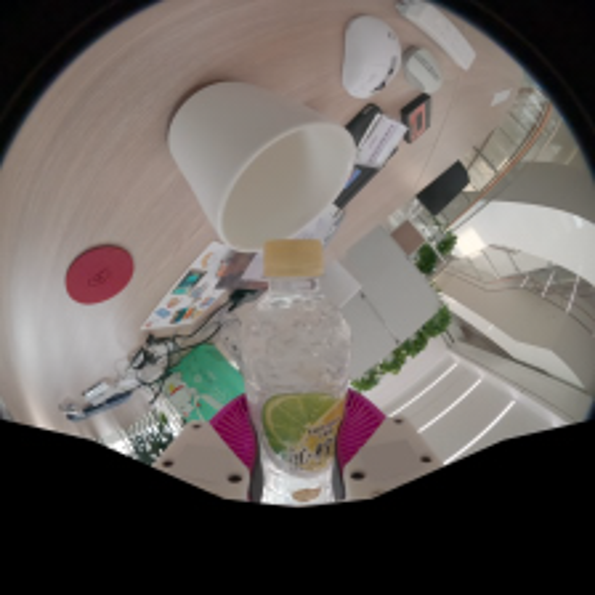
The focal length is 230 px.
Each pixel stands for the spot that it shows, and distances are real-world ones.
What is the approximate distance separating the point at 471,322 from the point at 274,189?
7388 mm

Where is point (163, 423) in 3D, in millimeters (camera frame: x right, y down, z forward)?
(-1615, 1535, 2125)

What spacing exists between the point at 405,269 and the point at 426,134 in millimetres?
2582

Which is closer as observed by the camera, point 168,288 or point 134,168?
point 134,168

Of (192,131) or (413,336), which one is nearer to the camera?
(192,131)

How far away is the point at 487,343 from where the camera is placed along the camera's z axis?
5323 millimetres

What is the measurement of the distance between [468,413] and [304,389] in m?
7.183

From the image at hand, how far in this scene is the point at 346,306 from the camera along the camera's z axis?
2876 millimetres

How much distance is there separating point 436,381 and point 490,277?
14.050 ft

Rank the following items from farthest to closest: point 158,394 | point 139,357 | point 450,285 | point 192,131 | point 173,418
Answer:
point 450,285 > point 173,418 > point 158,394 > point 139,357 > point 192,131

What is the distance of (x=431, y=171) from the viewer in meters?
0.664

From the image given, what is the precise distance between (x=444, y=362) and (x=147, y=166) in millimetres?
8585

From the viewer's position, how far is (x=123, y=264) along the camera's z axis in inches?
7.65

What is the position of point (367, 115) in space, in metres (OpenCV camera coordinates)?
(0.089, -0.228, 0.215)

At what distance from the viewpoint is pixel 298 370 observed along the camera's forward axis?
9.7 cm

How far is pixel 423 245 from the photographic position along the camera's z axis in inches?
110.58

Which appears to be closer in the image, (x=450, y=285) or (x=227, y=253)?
(x=227, y=253)

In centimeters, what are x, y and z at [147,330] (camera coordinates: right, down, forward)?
(-26.7, 6.1, 34.8)

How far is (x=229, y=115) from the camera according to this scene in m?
0.079

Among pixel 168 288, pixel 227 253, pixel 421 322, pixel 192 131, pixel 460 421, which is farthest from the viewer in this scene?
pixel 460 421

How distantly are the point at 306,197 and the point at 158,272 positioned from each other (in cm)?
21.6

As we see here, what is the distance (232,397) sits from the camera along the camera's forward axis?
60.6 cm

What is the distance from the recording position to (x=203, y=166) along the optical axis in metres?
0.087
